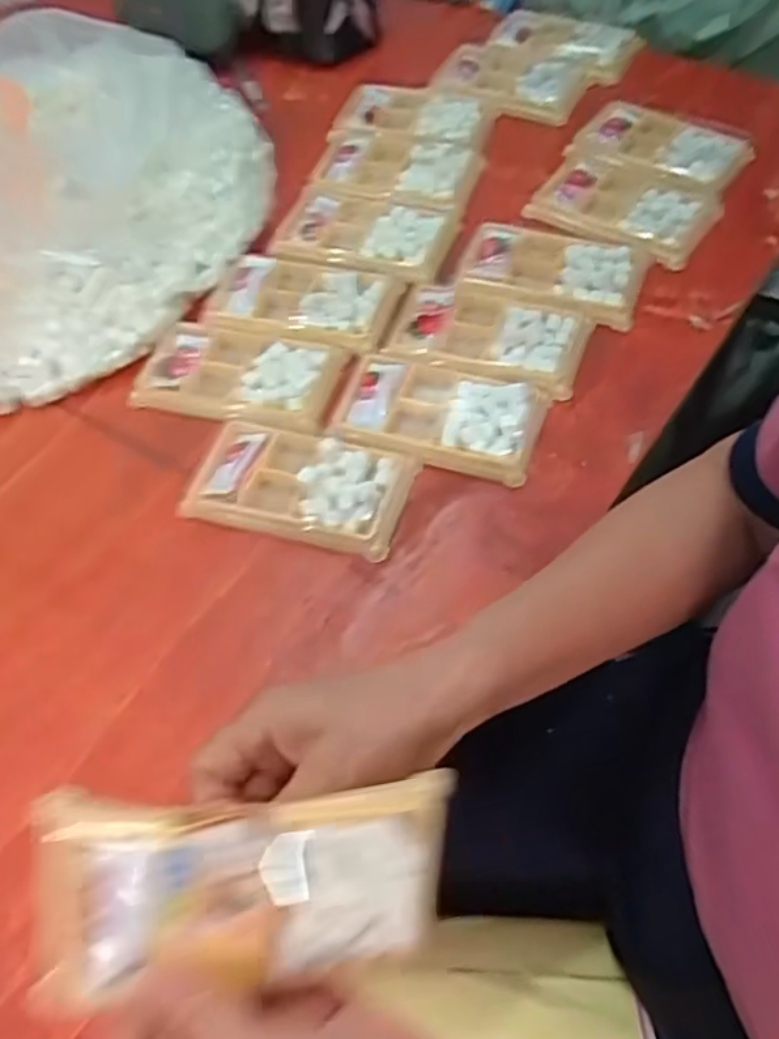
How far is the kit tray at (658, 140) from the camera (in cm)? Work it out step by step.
Edges: (583, 127), (747, 164)
Real size ≈ 14.2 cm
Size in pixels = √((747 - 583)² + (164 - 127)²) = 168 px
Focal length ≈ 780 px
Distance from the camera = focal length × real size / size in pixels = 780 × 14.2 / 168 = 65.9 cm
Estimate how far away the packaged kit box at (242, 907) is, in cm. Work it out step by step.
Edges: (37, 904), (438, 883)
Real size ≈ 14.4 cm
Size in pixels = √((438 - 37)² + (904 - 883)²) = 402 px
Distance from the camera = focal length × real size / size in pixels = 780 × 14.4 / 402 = 27.9 cm
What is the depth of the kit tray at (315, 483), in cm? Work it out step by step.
Edges: (201, 463), (403, 512)
Real size ≈ 13.4 cm
Size in pixels = √((403 - 201)² + (512 - 463)²) = 208 px
Distance from the camera = focal length × real size / size in pixels = 780 × 13.4 / 208 = 50.2 cm
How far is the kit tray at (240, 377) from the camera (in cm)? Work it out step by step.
Edges: (144, 364), (336, 391)
Real size ≈ 13.8 cm
Size in pixels = √((336 - 144)² + (391 - 364)²) = 194 px
Distance from the camera = focal length × real size / size in pixels = 780 × 13.8 / 194 = 55.5 cm
